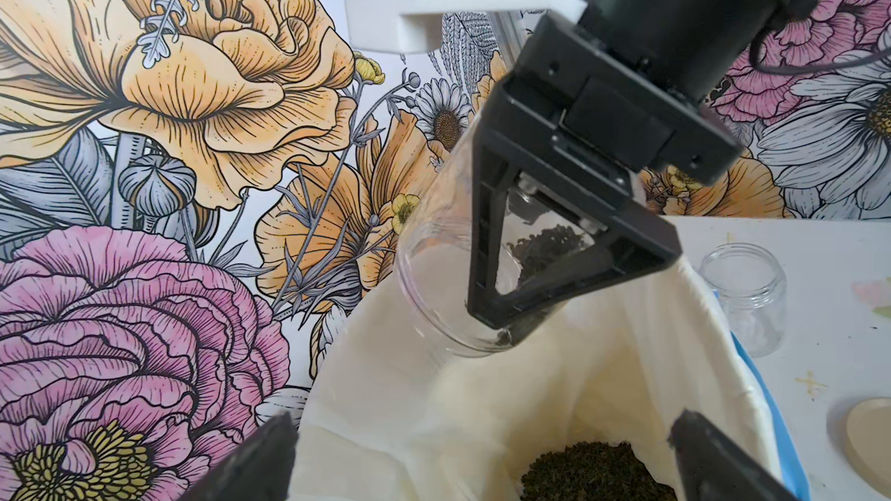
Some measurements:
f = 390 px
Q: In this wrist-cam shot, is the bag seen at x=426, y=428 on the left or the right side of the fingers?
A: Left
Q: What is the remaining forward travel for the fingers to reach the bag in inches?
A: About 5.5 inches
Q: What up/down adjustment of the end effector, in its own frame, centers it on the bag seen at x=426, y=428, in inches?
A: 7.3 inches down
